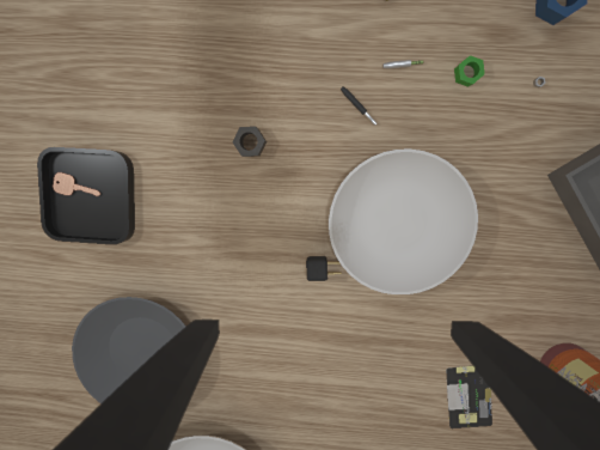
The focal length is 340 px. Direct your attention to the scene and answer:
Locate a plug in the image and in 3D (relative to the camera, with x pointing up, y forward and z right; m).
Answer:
(357, 104), at (0.134, 0.385, 0.065)

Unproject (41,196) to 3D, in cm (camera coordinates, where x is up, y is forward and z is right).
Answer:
(3.4, 41.4, -31.0)

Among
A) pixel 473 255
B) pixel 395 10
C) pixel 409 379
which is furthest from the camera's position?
pixel 409 379

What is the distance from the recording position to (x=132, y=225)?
42.0 centimetres

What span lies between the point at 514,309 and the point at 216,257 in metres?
0.37

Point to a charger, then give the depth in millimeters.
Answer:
(318, 268), 396 millimeters

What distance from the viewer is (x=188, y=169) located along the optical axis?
0.41m

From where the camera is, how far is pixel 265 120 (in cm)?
40.0

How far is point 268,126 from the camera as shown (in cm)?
40.0

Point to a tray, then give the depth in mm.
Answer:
(83, 206), 424 mm

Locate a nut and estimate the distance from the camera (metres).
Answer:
(240,138), 0.390 metres

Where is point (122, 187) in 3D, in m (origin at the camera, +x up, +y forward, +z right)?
(0.046, 0.418, -0.215)

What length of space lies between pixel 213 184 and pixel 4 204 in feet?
0.88

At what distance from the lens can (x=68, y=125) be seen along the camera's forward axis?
41.3 cm

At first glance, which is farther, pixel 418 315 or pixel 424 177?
pixel 418 315

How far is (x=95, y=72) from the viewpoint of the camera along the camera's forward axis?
402mm

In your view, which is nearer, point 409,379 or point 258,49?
point 258,49

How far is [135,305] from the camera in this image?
0.43 metres

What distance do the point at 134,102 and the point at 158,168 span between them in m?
0.08

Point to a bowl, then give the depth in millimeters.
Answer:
(403, 222), 405 millimeters

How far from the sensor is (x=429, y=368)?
1.430 ft

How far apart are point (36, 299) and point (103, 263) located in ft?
0.35
